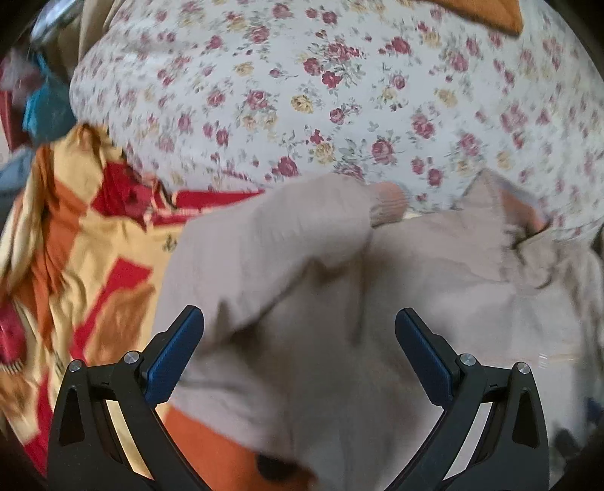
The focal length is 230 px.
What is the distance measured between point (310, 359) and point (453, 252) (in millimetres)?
178

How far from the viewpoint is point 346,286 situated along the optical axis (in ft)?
0.543

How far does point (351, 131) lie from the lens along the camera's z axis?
22.7 cm

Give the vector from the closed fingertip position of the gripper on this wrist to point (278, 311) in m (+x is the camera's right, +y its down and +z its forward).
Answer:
(-0.014, 0.009, 0.024)

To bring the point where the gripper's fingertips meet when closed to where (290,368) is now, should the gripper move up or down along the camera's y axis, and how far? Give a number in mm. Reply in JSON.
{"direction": "down", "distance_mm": 38}

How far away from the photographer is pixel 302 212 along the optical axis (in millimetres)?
182

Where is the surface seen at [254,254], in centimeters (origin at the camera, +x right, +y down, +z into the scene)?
(-3.0, 0.5, 15.6)

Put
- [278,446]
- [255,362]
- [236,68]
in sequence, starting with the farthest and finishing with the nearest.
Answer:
1. [236,68]
2. [255,362]
3. [278,446]

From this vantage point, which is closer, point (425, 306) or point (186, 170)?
point (425, 306)

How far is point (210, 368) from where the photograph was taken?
0.138 m

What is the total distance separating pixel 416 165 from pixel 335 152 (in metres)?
0.093

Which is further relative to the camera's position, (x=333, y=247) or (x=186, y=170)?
(x=186, y=170)

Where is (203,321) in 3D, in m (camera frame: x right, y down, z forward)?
(-0.048, 0.037, 0.106)

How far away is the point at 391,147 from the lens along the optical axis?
22.4cm

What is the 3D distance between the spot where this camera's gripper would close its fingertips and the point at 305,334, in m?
0.021

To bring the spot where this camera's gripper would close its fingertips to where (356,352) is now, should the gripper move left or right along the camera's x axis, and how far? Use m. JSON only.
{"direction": "right", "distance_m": 0.039}

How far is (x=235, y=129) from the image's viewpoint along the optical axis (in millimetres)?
253

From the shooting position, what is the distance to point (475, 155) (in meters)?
0.198

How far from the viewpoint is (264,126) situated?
0.246 m

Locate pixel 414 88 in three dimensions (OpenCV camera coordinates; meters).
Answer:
(0.131, -0.180, 0.193)

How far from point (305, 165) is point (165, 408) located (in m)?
0.274

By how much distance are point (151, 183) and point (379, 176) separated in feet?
1.073

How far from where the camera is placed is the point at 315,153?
24.5 centimetres

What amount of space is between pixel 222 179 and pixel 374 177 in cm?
19.0

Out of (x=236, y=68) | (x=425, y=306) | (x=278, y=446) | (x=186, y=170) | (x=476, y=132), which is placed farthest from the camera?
(x=186, y=170)

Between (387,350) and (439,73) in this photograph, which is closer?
(387,350)

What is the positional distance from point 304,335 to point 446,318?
112 mm
